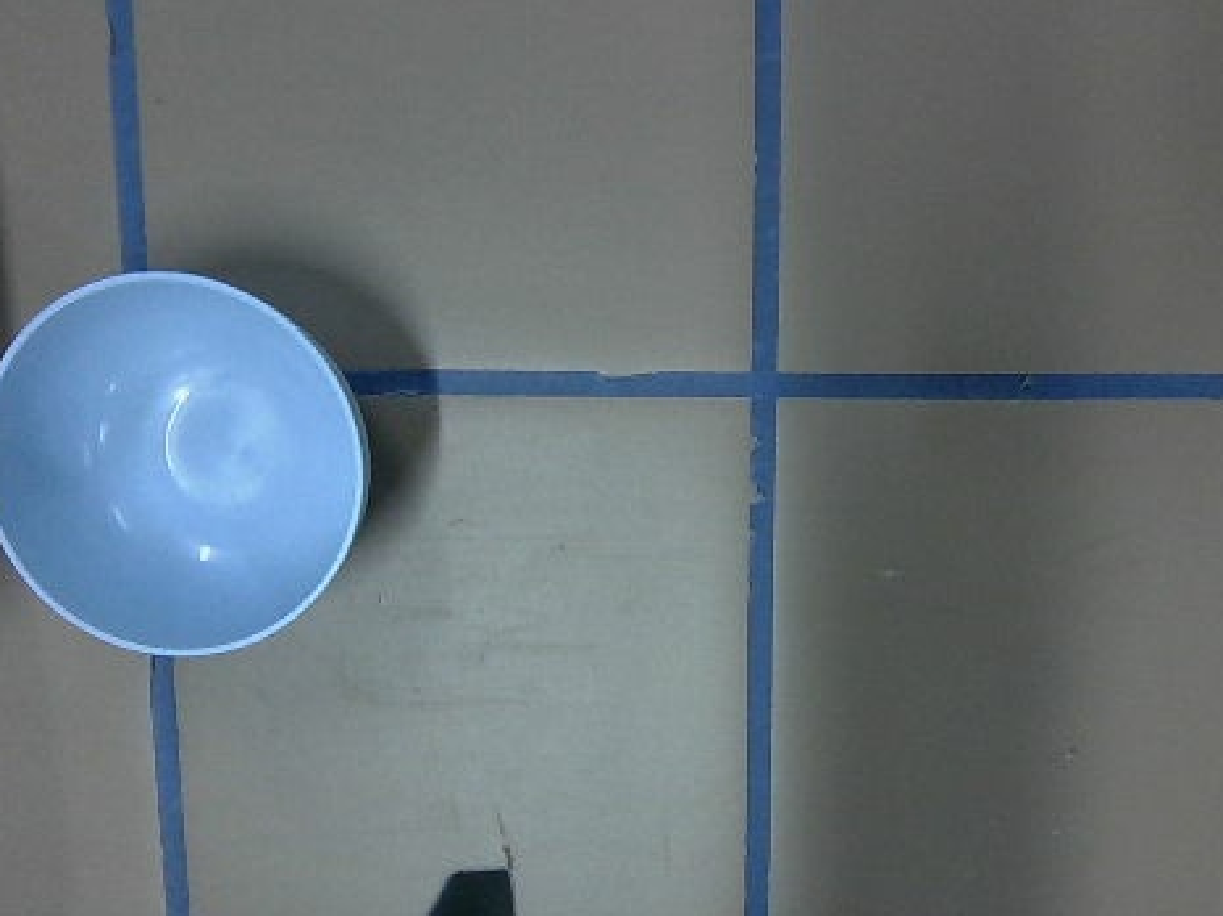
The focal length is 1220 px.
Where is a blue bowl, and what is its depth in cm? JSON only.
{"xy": [172, 446], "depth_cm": 47.7}
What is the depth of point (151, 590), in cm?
45.8
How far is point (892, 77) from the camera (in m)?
0.453
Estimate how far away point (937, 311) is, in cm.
46.6
